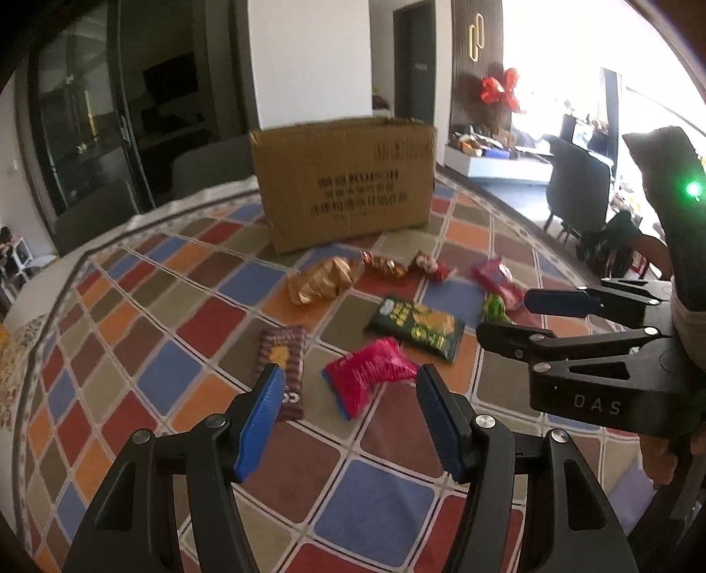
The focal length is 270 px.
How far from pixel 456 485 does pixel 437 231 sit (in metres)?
0.34

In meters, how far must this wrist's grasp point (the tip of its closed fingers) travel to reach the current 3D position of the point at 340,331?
0.13

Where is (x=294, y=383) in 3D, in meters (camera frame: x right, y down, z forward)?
(-0.045, 0.068, 0.211)

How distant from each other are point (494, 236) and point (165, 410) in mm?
478

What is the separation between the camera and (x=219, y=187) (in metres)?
0.58

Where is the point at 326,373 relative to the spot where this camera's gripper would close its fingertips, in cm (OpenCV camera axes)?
(-2.0, 2.8, 9.2)

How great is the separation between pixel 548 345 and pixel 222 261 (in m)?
0.38

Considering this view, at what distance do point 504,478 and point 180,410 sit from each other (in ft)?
0.82

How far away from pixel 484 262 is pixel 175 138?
3.44 metres

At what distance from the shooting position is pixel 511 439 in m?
0.06

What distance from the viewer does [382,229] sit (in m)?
0.37

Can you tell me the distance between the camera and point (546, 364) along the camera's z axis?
0.261ft

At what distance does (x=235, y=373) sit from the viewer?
0.23 metres

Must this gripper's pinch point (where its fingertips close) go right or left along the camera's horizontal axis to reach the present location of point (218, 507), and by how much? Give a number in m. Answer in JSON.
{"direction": "left", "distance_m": 0.030}

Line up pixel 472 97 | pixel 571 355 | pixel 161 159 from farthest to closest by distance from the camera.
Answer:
1. pixel 161 159
2. pixel 472 97
3. pixel 571 355

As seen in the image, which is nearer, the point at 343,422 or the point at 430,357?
the point at 343,422

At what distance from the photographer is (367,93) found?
1.12 metres

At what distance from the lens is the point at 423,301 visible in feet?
0.92

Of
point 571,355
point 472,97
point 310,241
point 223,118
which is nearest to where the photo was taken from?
point 571,355

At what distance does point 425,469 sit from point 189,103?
3540 millimetres

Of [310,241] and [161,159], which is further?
[161,159]

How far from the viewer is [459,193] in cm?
48.9

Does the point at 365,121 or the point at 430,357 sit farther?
the point at 365,121

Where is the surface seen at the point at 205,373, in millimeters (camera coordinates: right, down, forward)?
(-137, 70, 226)

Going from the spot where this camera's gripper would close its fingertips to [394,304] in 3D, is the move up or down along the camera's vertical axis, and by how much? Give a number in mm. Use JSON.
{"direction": "up", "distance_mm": 30}

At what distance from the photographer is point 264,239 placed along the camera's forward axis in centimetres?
38.2

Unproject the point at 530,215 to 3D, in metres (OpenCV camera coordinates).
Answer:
(1.619, -0.760, 1.961)
